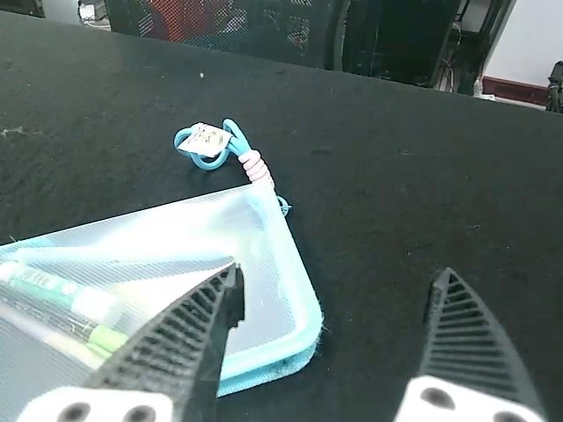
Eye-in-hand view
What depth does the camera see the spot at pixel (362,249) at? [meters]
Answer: 0.285m
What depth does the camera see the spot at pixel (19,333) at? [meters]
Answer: 0.252m
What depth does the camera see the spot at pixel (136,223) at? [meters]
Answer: 0.303m
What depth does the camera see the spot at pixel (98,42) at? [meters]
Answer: 0.466m
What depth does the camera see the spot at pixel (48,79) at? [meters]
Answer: 0.424m
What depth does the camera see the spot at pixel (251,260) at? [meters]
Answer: 0.279m
